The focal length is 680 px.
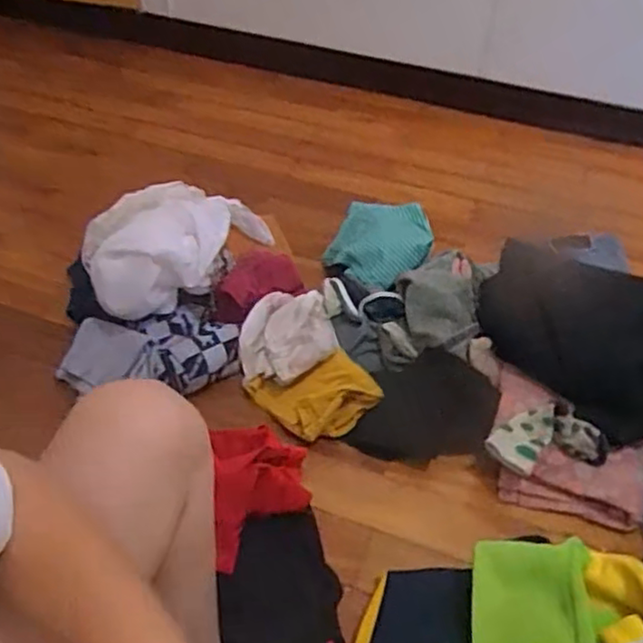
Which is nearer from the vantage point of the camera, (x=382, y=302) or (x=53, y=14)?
(x=382, y=302)

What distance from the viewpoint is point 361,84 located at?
71.80 inches

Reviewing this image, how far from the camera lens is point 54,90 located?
1874 mm

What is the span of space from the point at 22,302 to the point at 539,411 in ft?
3.063

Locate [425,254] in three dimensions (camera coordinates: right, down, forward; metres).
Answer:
(0.187, -0.121, 1.221)

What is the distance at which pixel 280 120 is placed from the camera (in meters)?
1.708

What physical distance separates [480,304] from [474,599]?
1.626ft

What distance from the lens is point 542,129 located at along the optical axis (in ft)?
5.605

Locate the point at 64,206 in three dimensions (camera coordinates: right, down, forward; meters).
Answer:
(-0.569, -0.256, 1.503)

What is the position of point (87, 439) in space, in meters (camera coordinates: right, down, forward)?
(-0.172, 0.087, 0.495)

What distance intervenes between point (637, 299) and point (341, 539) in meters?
0.565

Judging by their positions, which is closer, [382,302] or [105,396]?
[105,396]

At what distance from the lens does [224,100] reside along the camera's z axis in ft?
5.894

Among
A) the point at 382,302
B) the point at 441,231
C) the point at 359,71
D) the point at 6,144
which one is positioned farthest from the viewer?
the point at 359,71

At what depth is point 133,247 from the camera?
3.416ft

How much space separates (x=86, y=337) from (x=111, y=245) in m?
0.161

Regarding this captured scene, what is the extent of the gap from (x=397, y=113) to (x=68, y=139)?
2.736 feet

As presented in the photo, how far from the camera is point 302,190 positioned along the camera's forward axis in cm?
157.5

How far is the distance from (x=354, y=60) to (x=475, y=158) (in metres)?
0.437

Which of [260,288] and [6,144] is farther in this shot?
[6,144]

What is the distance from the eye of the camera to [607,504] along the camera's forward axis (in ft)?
3.118

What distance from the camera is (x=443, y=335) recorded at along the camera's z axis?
1.049 metres

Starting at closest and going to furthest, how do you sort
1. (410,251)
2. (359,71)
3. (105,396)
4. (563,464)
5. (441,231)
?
(105,396)
(563,464)
(410,251)
(441,231)
(359,71)
